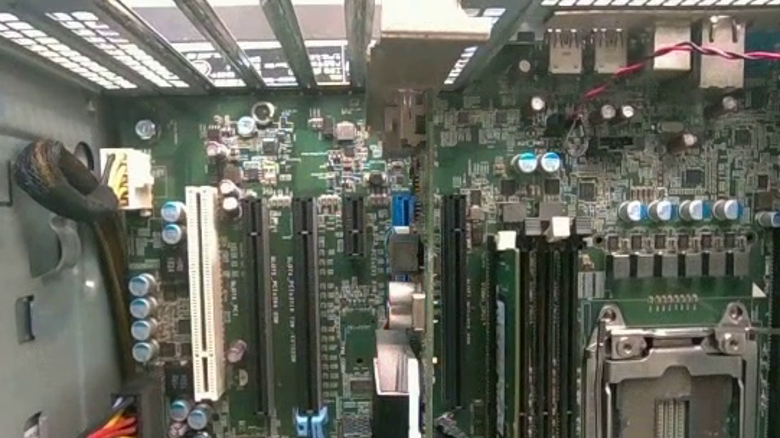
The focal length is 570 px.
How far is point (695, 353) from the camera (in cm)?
24.0
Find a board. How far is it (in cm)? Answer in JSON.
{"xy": [283, 152], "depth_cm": 23.5}
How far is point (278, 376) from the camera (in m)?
0.24
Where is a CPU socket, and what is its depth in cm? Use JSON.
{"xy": [669, 418], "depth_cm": 24.5}
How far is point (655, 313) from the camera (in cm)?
24.2
